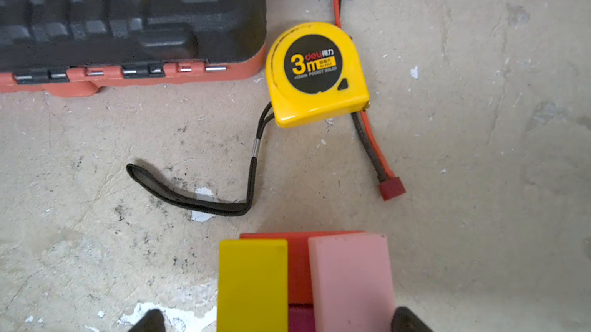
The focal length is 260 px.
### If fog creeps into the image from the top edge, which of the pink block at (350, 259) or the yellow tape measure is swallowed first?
The yellow tape measure

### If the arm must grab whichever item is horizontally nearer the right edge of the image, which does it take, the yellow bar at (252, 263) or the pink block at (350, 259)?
The pink block

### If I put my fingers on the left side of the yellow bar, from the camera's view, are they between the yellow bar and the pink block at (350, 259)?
No

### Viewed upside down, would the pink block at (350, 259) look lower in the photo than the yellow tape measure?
No

